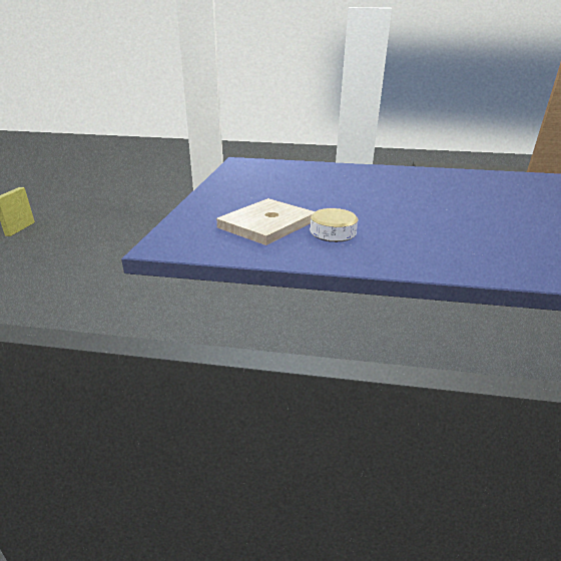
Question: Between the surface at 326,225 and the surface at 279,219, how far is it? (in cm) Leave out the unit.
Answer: 10

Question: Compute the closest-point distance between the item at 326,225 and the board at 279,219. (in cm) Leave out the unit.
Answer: 2

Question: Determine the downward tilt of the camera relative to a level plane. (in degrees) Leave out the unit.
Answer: 30

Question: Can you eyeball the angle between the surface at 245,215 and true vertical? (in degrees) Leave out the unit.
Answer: 90

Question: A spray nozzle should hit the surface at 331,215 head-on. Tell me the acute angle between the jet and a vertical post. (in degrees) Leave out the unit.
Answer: 0

